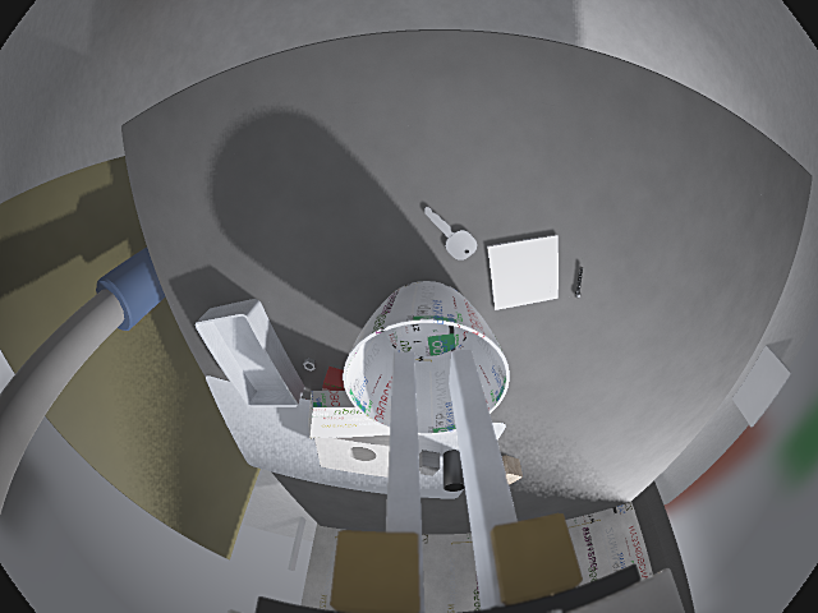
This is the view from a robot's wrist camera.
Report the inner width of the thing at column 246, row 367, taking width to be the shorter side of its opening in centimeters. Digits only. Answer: 7.7
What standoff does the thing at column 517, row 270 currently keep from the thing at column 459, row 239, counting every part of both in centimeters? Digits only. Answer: 0.9
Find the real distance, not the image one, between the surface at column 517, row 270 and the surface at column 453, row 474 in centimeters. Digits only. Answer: 29.7
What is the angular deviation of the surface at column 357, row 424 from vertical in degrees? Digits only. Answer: 70
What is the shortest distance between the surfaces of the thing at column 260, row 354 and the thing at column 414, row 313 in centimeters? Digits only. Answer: 10.9
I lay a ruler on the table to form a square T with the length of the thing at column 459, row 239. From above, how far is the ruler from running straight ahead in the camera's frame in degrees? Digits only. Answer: 46
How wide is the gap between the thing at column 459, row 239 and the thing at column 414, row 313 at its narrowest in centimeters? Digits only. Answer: 2.5
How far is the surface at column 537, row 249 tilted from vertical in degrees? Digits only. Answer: 90
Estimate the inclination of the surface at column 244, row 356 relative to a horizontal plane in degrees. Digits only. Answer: 0
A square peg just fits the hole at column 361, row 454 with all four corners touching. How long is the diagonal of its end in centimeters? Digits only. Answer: 3.9
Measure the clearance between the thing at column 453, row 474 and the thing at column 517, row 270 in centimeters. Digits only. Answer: 25.1
